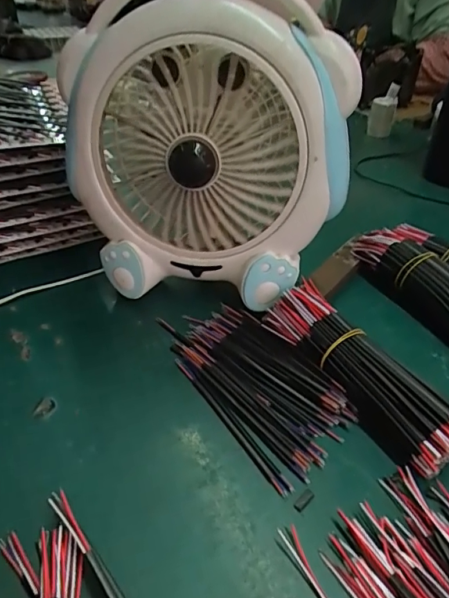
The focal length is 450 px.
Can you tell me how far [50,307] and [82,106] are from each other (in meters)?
0.200

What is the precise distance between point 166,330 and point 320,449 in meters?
0.175

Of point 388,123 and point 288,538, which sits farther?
point 388,123

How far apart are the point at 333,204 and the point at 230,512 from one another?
0.850ft

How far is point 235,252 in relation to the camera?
16.63 inches

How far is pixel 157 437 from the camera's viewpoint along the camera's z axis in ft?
1.101

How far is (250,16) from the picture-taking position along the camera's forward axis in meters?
0.305

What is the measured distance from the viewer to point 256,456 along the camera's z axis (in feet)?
1.067

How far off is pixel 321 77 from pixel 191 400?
0.889ft

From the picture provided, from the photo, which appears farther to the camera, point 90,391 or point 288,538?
point 90,391

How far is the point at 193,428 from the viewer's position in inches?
13.45

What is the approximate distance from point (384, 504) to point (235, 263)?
9.20 inches

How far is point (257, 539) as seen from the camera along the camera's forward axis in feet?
0.922

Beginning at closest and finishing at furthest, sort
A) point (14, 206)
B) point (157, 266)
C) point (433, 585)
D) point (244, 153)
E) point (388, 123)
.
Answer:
point (433, 585), point (244, 153), point (157, 266), point (14, 206), point (388, 123)

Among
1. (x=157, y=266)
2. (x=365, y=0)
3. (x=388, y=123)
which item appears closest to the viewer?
(x=157, y=266)

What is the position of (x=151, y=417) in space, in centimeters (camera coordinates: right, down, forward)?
(-5.7, 9.2, 35.0)

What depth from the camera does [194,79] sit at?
0.354m

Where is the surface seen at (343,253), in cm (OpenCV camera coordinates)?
(13.2, -5.0, 50.9)

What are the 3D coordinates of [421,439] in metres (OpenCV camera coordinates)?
(0.133, 0.095, 0.312)

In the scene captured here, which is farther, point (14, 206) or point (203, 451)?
point (14, 206)

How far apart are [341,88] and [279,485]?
29.5cm

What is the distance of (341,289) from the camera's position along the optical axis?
477mm

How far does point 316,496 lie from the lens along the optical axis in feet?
0.992
